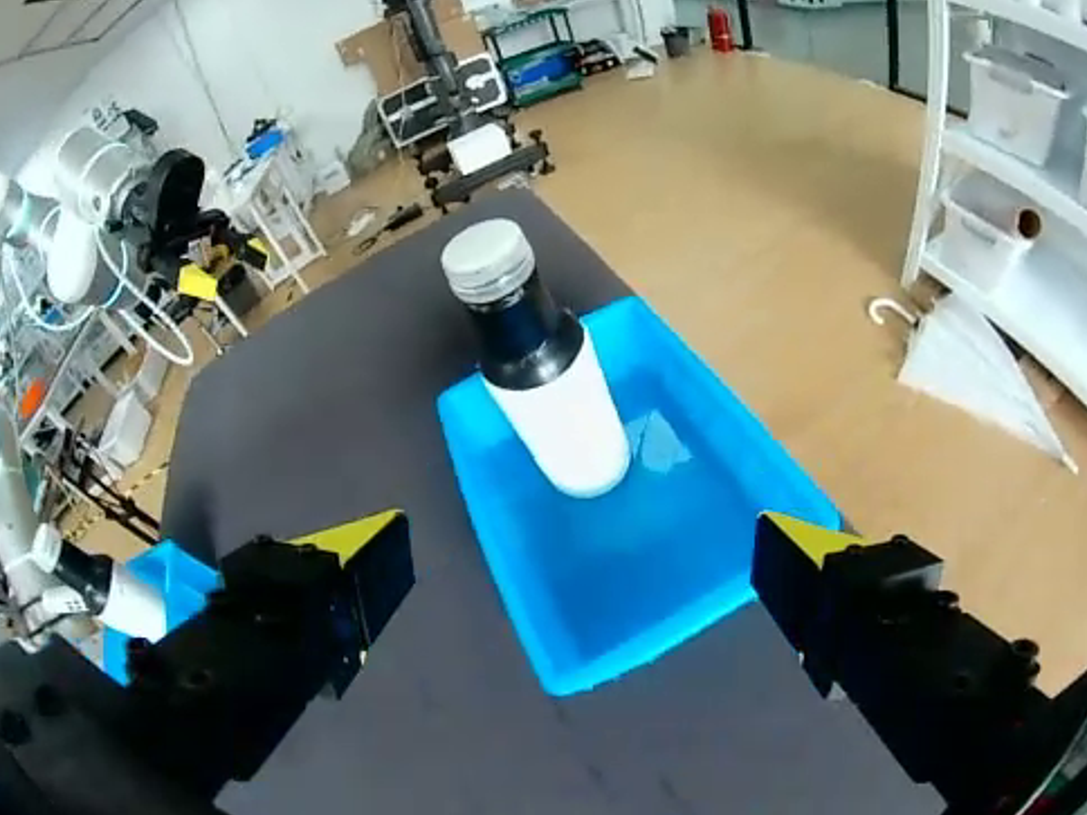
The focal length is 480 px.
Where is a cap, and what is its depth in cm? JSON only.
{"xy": [486, 261], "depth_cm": 19.7}
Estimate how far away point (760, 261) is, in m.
1.589
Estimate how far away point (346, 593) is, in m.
0.071
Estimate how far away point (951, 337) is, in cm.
101.4
